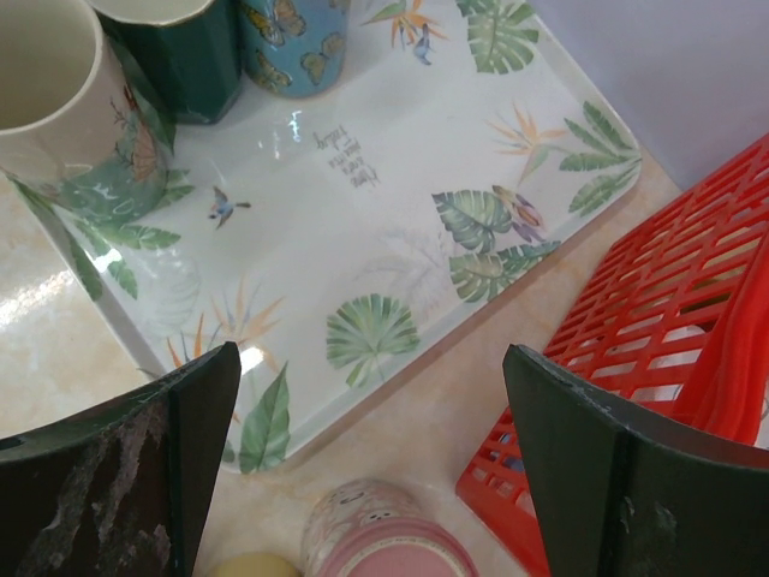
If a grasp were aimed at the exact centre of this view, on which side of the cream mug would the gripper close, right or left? right
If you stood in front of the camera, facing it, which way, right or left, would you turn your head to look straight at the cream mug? right
